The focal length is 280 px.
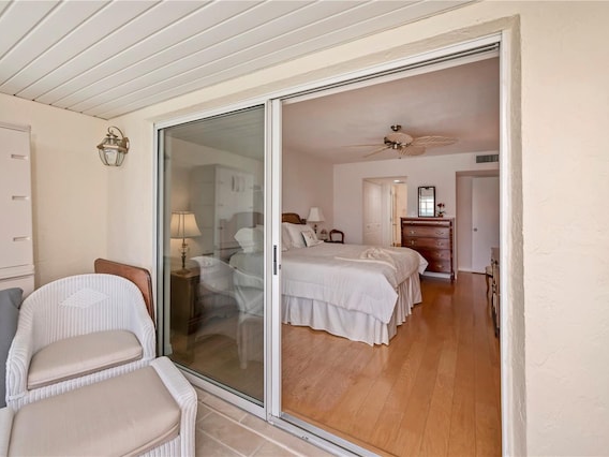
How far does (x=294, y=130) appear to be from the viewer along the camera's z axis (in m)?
4.03

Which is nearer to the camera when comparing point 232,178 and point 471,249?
point 232,178

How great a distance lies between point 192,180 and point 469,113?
10.4 feet

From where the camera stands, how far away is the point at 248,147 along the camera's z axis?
1994 millimetres

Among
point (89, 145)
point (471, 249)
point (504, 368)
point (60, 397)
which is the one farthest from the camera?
point (471, 249)

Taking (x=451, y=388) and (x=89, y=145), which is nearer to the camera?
(x=451, y=388)

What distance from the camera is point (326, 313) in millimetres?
3226

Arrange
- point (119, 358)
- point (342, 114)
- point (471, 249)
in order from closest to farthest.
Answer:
point (119, 358) → point (342, 114) → point (471, 249)

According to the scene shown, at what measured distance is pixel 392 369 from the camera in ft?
7.91

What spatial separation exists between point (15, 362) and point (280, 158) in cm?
180

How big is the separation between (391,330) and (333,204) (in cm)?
427

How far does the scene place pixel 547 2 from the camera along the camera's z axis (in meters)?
1.03

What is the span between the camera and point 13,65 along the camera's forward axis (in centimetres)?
179

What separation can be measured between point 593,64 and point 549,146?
291 mm

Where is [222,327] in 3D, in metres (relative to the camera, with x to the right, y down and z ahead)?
(-0.64, 0.78, 2.20)

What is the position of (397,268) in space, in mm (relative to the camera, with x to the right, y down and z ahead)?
(1084, 470, 3259)

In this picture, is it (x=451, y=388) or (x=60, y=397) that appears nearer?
(x=60, y=397)

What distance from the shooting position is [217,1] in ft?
3.88

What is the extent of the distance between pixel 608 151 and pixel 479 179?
5811mm

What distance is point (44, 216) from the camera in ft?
8.12

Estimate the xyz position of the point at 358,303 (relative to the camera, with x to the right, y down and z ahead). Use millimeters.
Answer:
(567, 780, 2921)

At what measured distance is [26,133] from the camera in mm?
2140

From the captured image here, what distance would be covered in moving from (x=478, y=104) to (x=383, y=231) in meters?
5.06
